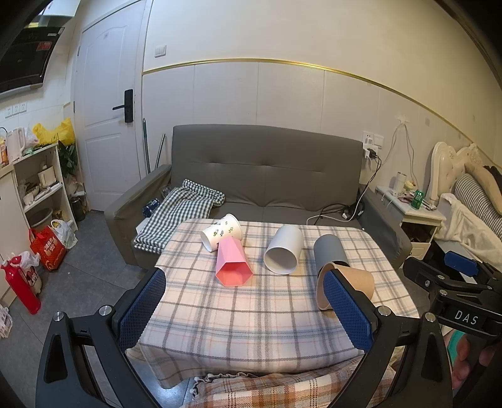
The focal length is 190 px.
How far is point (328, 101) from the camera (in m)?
0.924
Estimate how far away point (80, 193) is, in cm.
138.5
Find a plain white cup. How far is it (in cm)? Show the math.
Pixel: (281, 257)
Endpoints: (274, 272), (297, 227)
Size in pixels = √((297 − 274)² + (272 − 227)²) = 51 px
True size ≈ 11.1 cm
Depth = focal length × true size / size in pixels = 190 × 11.1 / 51 = 41.4 cm
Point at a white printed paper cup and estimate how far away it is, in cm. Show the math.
Pixel: (225, 227)
Endpoints: (201, 240), (239, 224)
Size in pixels = √((239 − 201)² + (240 − 224)²) = 41 px
True size ≈ 9.3 cm
Depth = focal length × true size / size in pixels = 190 × 9.3 / 41 = 43.1 cm
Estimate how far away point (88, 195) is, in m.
1.469
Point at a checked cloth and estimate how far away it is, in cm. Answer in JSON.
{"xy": [267, 324], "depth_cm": 27.9}
